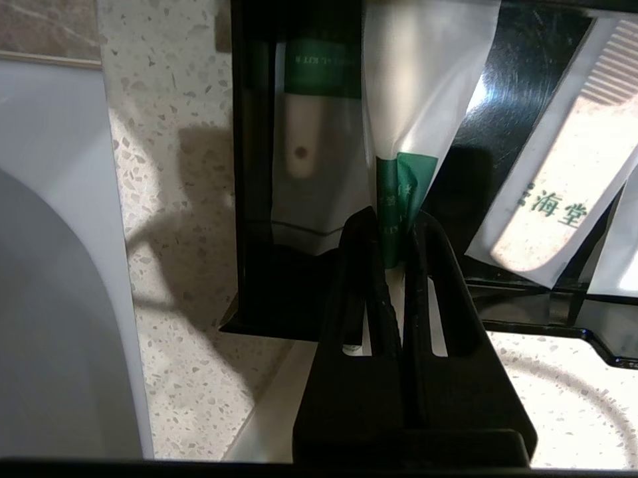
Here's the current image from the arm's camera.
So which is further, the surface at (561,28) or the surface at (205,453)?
surface at (205,453)
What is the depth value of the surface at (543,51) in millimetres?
131
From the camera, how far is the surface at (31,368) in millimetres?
1072
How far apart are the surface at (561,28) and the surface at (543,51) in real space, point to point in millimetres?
8
